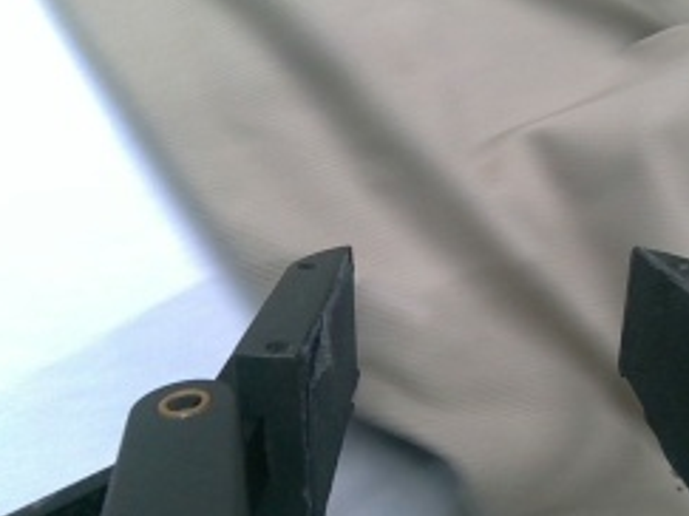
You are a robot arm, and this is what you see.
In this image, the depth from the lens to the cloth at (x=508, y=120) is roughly 14.5 cm.
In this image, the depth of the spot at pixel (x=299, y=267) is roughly 9.8 cm.
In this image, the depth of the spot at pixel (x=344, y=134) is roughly 13.4 cm.
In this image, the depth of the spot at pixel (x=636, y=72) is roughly 15.7 cm.
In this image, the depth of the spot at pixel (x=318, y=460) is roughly 7.8 cm.
